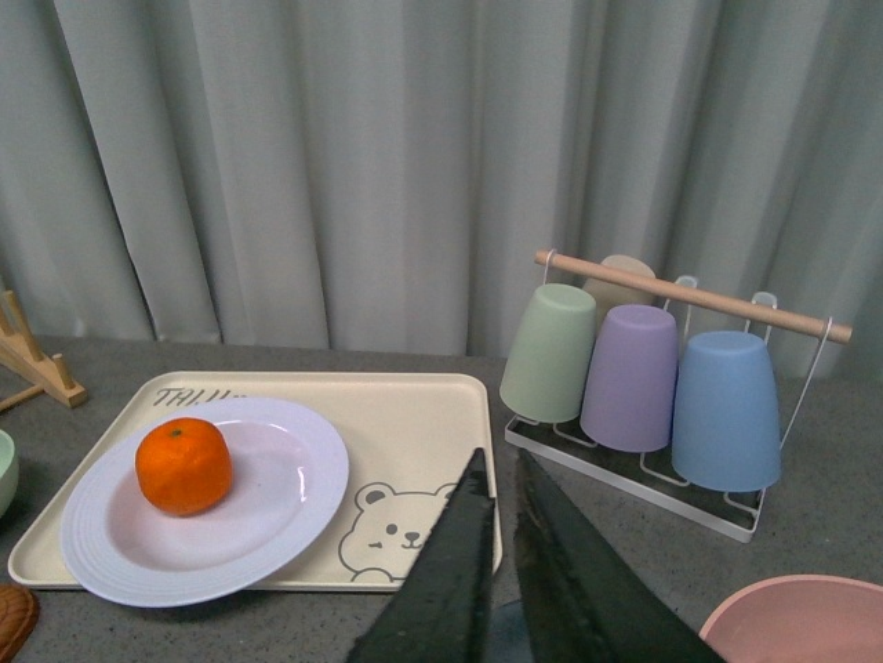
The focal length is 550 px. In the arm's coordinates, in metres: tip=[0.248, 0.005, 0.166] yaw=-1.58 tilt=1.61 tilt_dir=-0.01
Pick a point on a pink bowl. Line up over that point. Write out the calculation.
Pink bowl: pixel (789, 618)
Going straight down, the gripper lands: below the image
Offset right in the image: about 0.183 m
Offset up in the image: about 0.121 m
Image right, in the arm's axes = (cos(yaw), sin(yaw)) = (cos(-1.58), sin(-1.58)) = (-0.009, -1.000)
Image up, in the arm's axes = (-sin(yaw), cos(yaw)) = (1.000, -0.009)
Move = offset right * image right + offset up * image up = 0.183 * (-0.009, -1.000) + 0.121 * (1.000, -0.009) = (0.119, -0.184) m
Target = tip + move = (0.248, 0.005) + (0.119, -0.184) = (0.367, -0.179) m
Distance to move = sqrt(0.119^2 + (-0.184)^2) = 0.219 m
Lined up before the move (within 0.02 m)? 0.219 >= 0.02, so no
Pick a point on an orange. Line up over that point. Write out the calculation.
Orange: pixel (182, 459)
Going straight down, the gripper lands: below the image
Offset right in the image: about -0.215 m
Offset up in the image: about 0.251 m
Image right, in the arm's axes = (cos(yaw), sin(yaw)) = (cos(-1.58), sin(-1.58)) = (-0.009, -1.000)
Image up, in the arm's axes = (-sin(yaw), cos(yaw)) = (1.000, -0.009)
Move = offset right * image right + offset up * image up = -0.215 * (-0.009, -1.000) + 0.251 * (1.000, -0.009) = (0.253, 0.213) m
Target = tip + move = (0.248, 0.005) + (0.253, 0.213) = (0.501, 0.218) m
Distance to move = sqrt(0.253^2 + 0.213^2) = 0.331 m
Lined up before the move (within 0.02 m)? 0.331 >= 0.02, so no
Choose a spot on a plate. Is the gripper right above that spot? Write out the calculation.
Plate: pixel (135, 555)
Going straight down, the gripper lands: below the image
Offset right in the image: about -0.239 m
Offset up in the image: about 0.198 m
Image right, in the arm's axes = (cos(yaw), sin(yaw)) = (cos(-1.58), sin(-1.58)) = (-0.009, -1.000)
Image up, in the arm's axes = (-sin(yaw), cos(yaw)) = (1.000, -0.009)
Move = offset right * image right + offset up * image up = -0.239 * (-0.009, -1.000) + 0.198 * (1.000, -0.009) = (0.200, 0.237) m
Target = tip + move = (0.248, 0.005) + (0.200, 0.237) = (0.448, 0.242) m
Distance to move = sqrt(0.200^2 + 0.237^2) = 0.310 m
Lined up (within 0.02 m)? 0.310 >= 0.02, so no
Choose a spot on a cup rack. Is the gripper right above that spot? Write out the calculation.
Cup rack: pixel (649, 477)
Going straight down, the gripper lands: below the image
Offset right in the image: about 0.169 m
Offset up in the image: about 0.297 m
Image right, in the arm's axes = (cos(yaw), sin(yaw)) = (cos(-1.58), sin(-1.58)) = (-0.009, -1.000)
Image up, in the arm's axes = (-sin(yaw), cos(yaw)) = (1.000, -0.009)
Move = offset right * image right + offset up * image up = 0.169 * (-0.009, -1.000) + 0.297 * (1.000, -0.009) = (0.295, -0.172) m
Target = tip + move = (0.248, 0.005) + (0.295, -0.172) = (0.543, -0.167) m
Distance to move = sqrt(0.295^2 + (-0.172)^2) = 0.341 m
Lined up (within 0.02 m)? 0.341 >= 0.02, so no
